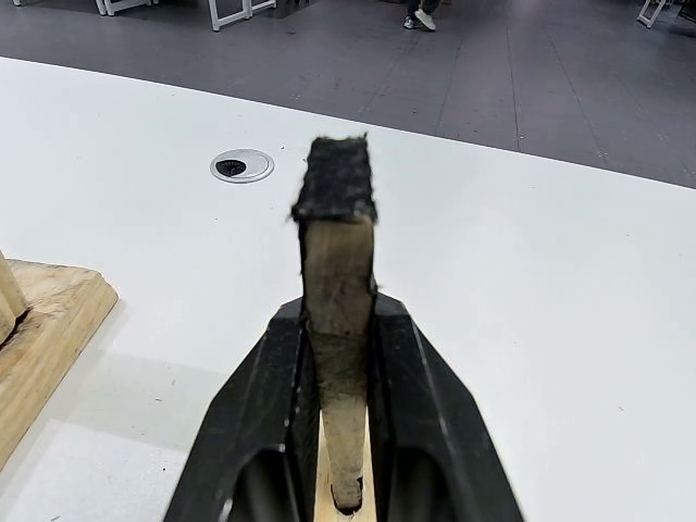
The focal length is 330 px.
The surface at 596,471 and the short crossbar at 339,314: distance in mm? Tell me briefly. The distance is about 181 millimetres.
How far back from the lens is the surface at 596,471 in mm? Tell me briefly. Maybe 163 millimetres.
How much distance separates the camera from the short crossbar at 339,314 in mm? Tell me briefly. It's roughly 67 millimetres from the lens.
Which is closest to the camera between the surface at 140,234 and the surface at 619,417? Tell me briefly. The surface at 619,417 is in front.
